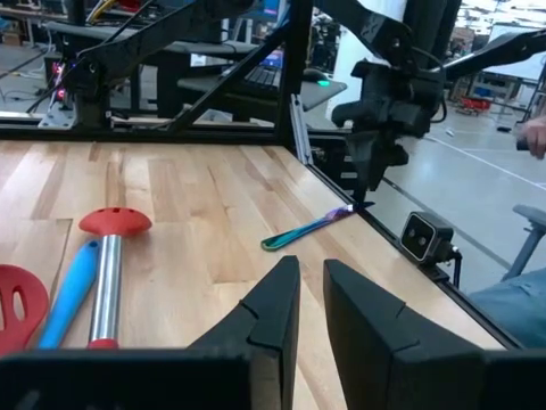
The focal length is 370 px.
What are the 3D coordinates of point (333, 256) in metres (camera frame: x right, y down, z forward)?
(0.068, 0.058, 0.412)

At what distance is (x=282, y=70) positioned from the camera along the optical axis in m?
0.700

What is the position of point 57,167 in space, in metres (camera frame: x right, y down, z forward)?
(-0.306, -0.053, 0.526)

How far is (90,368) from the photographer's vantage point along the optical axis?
35 millimetres

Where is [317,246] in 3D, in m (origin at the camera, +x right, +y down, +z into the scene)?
(0.052, 0.048, 0.427)

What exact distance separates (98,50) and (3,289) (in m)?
0.446

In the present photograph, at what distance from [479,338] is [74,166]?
0.549 metres

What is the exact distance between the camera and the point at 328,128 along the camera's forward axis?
2.705 feet

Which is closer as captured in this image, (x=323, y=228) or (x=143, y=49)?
(x=323, y=228)

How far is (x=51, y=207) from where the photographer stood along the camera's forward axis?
16.64 inches

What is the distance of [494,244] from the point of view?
1870 millimetres

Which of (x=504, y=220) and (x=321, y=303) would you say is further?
(x=504, y=220)

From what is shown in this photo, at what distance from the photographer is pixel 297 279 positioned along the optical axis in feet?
0.296

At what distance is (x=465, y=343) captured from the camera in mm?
59

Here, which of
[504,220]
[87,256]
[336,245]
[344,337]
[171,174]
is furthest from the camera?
[504,220]

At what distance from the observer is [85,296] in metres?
0.300

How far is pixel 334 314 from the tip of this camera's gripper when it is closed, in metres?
0.020

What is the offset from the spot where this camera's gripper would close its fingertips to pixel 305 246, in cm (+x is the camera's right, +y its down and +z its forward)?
(2.6, 2.8, 31.5)

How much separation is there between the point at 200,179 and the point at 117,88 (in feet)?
1.102

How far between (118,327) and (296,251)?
20.1 centimetres

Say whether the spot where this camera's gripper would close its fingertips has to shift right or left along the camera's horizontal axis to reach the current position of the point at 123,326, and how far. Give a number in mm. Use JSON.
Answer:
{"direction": "left", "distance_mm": 125}

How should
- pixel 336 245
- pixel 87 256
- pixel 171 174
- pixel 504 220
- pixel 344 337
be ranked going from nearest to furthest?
pixel 344 337 → pixel 87 256 → pixel 336 245 → pixel 171 174 → pixel 504 220

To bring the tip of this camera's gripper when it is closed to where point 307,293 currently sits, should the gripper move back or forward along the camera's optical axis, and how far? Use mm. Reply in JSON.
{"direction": "forward", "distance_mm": 239}

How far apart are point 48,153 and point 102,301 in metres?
0.392

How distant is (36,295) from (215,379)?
0.281 m

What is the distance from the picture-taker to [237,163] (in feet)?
2.097
